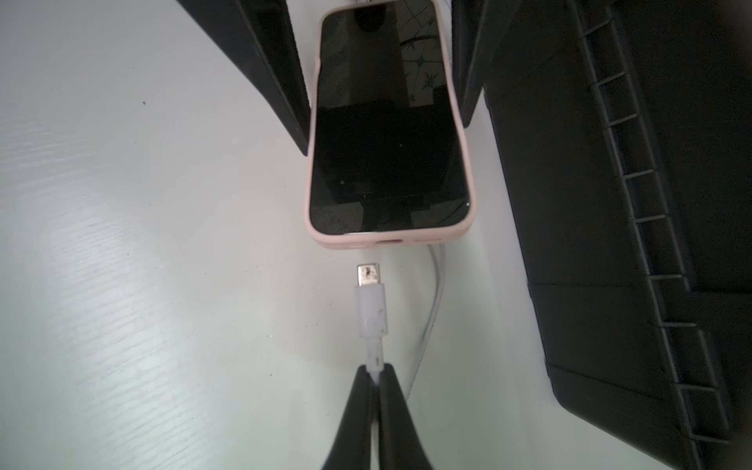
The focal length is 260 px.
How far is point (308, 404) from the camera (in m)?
0.177
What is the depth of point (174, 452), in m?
0.148
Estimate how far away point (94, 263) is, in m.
0.148
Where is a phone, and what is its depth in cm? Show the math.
Location: (390, 177)
Edge pixels: (310, 128), (460, 118)
Size in pixels = √((460 - 310)² + (128 - 118)²) = 150 px
True size ≈ 5.8 cm
Depth = focal length × true size / size in pixels = 260 × 5.8 / 150 = 10.1 cm
